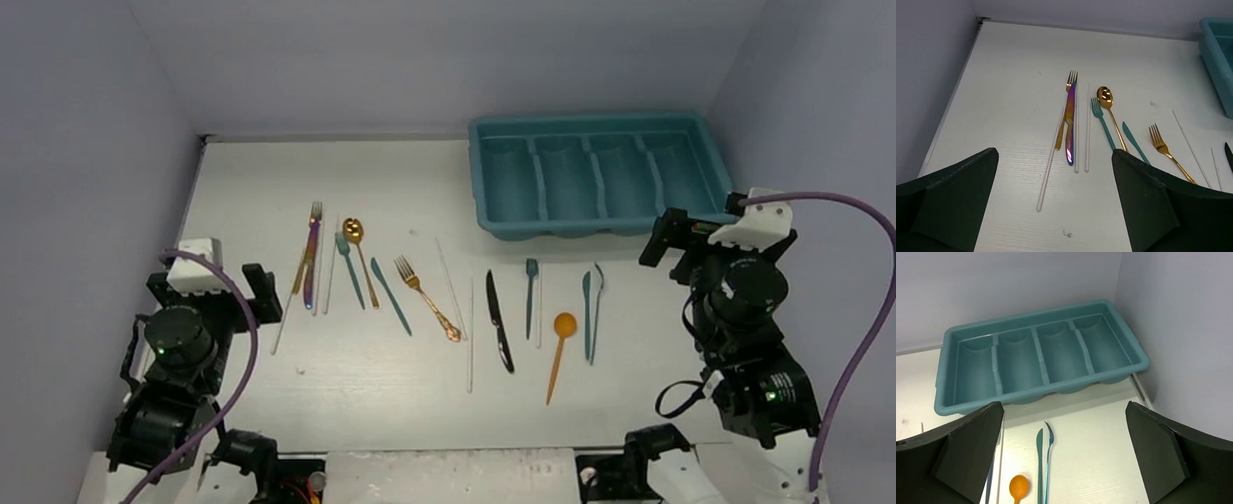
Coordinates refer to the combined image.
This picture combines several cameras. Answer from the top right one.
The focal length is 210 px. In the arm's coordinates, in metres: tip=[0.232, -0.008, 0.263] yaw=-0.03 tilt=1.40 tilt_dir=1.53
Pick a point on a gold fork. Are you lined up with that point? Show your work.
Gold fork: pixel (1060, 138)
Spot straight below the gripper: (1051, 208)
Offset right in the image ≈ 0.015 m
Offset up in the image ≈ 0.143 m
Image right, in the arm's axes = (cos(yaw), sin(yaw)) = (cos(-0.03), sin(-0.03)) = (1.000, -0.030)
Image up, in the arm's axes = (-sin(yaw), cos(yaw)) = (0.030, 1.000)
Move = offset right × image right + offset up × image up = 0.015 × (1.000, -0.030) + 0.143 × (0.030, 1.000) = (0.019, 0.143) m
Goal = tip + move = (0.232, -0.008) + (0.019, 0.143) = (0.251, 0.135) m
Distance to move = √(0.019² + 0.143²) = 0.144 m
Lined up (within 0.02 m)? 0.144 ≥ 0.02, so no
